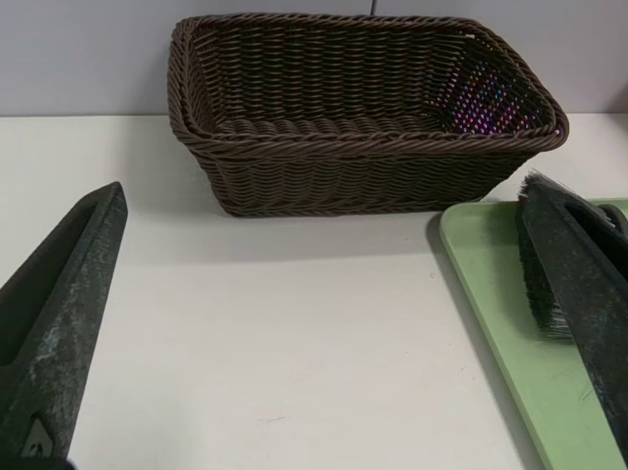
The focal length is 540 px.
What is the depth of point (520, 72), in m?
0.449
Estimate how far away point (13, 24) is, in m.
0.474
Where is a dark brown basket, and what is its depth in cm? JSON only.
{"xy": [346, 113], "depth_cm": 54.9}
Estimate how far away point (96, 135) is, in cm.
52.1
